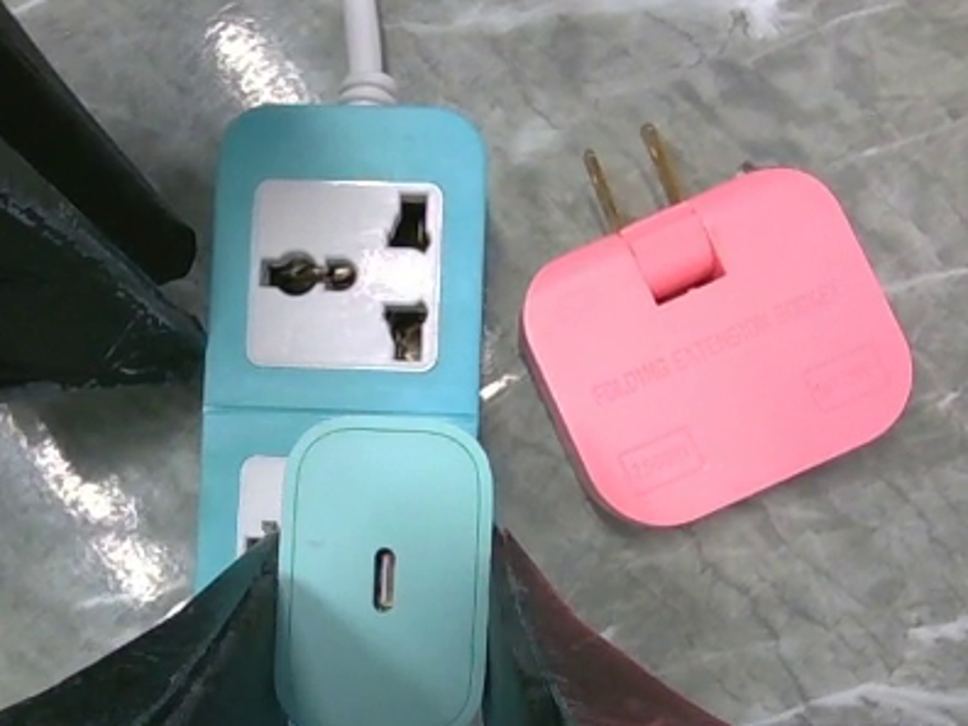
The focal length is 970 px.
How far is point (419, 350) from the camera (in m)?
0.169
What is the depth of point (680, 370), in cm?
18.0
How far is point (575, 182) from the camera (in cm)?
20.0
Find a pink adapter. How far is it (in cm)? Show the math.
Location: (712, 345)
Edges: (541, 386), (857, 237)
Apparent size = √((857 - 541)² + (386 - 237)²) = 349 px
Actual size ≈ 6.6 cm
Distance = focal length × actual size / apparent size = 970 × 6.6 / 349 = 18.3 cm
